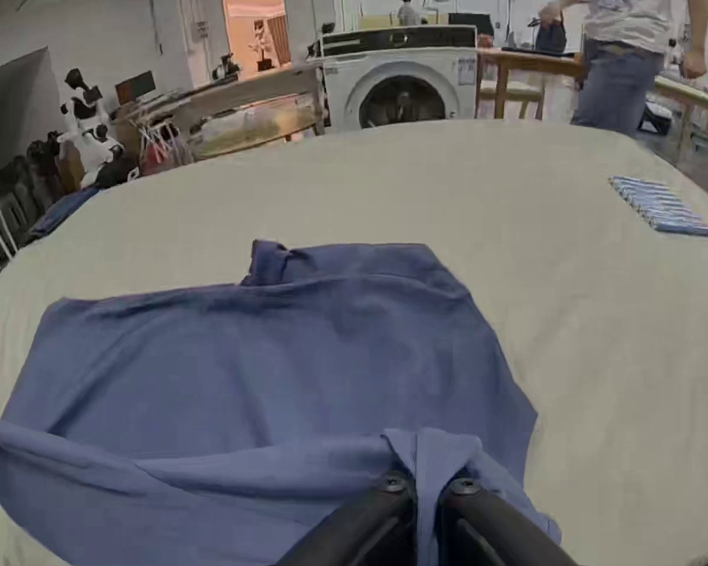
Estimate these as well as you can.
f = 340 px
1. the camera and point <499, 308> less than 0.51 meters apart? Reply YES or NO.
YES
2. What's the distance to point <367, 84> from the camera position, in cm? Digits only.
121.5
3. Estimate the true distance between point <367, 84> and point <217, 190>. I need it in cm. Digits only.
86.3
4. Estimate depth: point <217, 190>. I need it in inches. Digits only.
26.5
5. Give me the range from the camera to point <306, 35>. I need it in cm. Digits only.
498.1
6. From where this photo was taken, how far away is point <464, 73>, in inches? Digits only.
44.2
